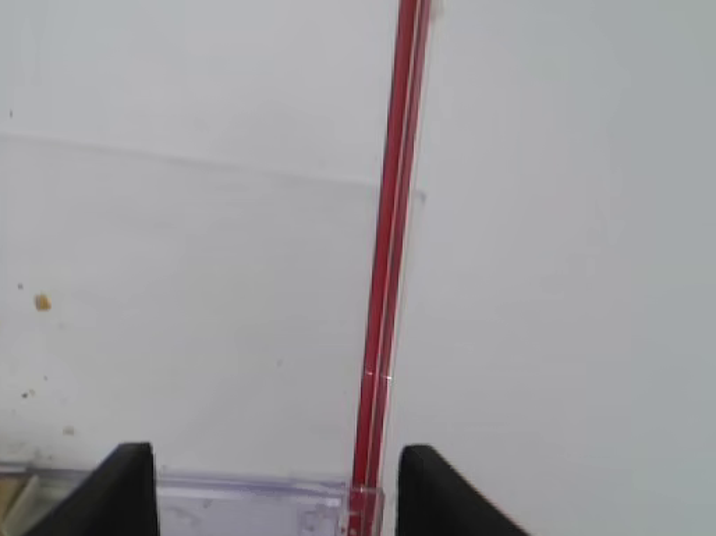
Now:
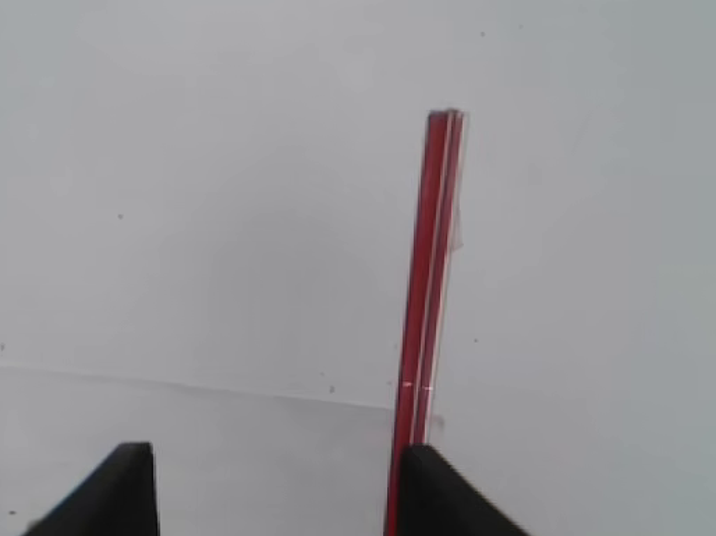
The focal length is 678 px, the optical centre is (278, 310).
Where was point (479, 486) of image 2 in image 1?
[466, 265]
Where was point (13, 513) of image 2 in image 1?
[20, 286]
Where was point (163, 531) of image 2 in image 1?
[164, 307]
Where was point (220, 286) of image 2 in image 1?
[221, 53]
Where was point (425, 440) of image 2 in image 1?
[415, 217]
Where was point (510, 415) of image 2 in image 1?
[496, 191]
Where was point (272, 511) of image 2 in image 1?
[268, 289]
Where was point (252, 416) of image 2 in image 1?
[250, 191]
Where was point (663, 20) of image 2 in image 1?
out of view
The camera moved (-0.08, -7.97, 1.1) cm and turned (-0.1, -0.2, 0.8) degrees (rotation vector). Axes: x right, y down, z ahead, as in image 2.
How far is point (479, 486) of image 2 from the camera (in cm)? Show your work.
Same point in image 1: (466, 265)
Lens distortion: small
Corrected for the turn = (466, 265) rotated by (0.1, 0.2, -0.8) degrees = (468, 261)
Parallax in y = 261 - 486 = -225 px
Pixels from centre = 261 - 310 = -49 px
Depth = (focal length × move down - pixels from centre × move ahead) / parallax = (678 × (-7.97) - (-49) × 1.1) / (-225) = (-5403.66 - (-53.9)) / (-225) = -5349.76 / (-225) = 23.8 cm
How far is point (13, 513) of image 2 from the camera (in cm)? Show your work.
Same point in image 1: (20, 286)
Lens distortion: small
Corrected for the turn = (20, 286) rotated by (0.1, 0.2, -0.8) degrees = (22, 288)
Parallax in y = 288 - 513 = -225 px
Pixels from centre = 288 - 310 = -22 px
Depth = (focal length × move down - pixels from centre × move ahead) / parallax = (678 × (-7.97) - (-22) × 1.1) / (-225) = (-5403.66 - (-24.2)) / (-225) = -5379.46 / (-225) = 23.9 cm
